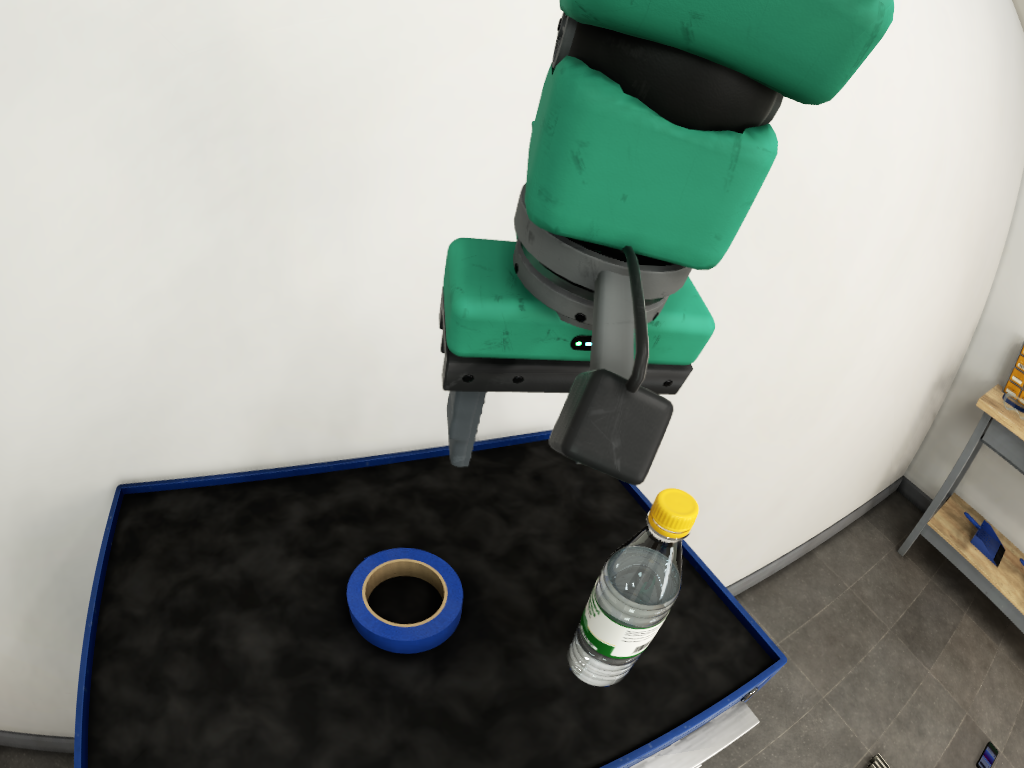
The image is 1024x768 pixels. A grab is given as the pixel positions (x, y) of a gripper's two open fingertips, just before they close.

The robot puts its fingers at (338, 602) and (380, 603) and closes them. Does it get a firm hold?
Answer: Yes

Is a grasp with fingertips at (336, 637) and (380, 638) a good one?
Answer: No

